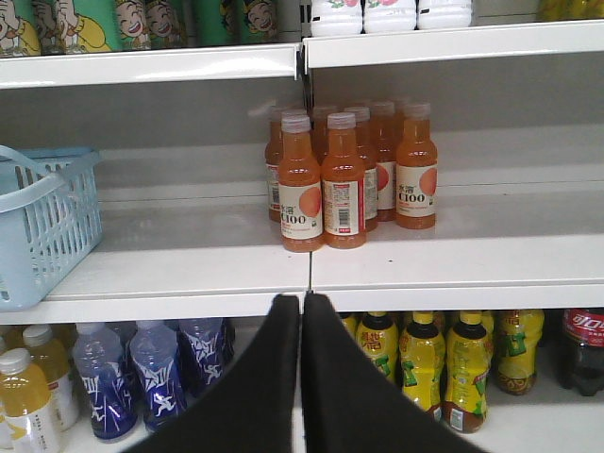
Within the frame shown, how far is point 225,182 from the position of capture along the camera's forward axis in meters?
0.904

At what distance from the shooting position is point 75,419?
78.1 centimetres

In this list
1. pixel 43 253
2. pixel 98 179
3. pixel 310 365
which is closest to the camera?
pixel 310 365

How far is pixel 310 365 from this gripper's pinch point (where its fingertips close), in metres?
0.028

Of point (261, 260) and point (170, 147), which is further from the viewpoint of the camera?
point (170, 147)

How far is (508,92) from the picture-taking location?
0.832m

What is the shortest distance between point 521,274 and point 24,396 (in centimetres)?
70.5

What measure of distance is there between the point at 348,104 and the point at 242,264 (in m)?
0.342

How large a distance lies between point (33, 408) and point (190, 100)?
1.809ft

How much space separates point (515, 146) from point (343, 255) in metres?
0.424

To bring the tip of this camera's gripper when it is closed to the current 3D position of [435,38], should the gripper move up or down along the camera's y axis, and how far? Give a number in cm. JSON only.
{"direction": "up", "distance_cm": 20.6}

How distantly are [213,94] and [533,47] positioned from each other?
547mm

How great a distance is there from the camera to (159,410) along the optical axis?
2.415ft

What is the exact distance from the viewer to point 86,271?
67.2cm

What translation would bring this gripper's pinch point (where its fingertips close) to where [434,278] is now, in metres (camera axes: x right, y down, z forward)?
(0.171, 0.055, 0.475)

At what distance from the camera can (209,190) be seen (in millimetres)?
909

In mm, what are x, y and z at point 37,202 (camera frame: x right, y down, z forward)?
(-322, -12, 579)

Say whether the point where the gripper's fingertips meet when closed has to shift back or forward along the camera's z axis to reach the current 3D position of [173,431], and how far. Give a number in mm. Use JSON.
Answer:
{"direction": "back", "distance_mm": 58}

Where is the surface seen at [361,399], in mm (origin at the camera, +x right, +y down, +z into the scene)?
(9, 29, 72)

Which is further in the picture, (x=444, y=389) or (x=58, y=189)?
(x=444, y=389)

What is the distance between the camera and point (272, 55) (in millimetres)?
490

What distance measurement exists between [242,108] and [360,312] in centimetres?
42.1

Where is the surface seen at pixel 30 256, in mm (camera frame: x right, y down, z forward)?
(-325, 53, 570)

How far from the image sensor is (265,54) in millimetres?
489

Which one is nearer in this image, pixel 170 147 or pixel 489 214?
pixel 489 214

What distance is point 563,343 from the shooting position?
79.1 centimetres

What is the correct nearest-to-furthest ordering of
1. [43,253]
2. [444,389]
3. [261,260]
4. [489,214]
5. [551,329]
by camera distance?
1. [43,253]
2. [261,260]
3. [444,389]
4. [489,214]
5. [551,329]
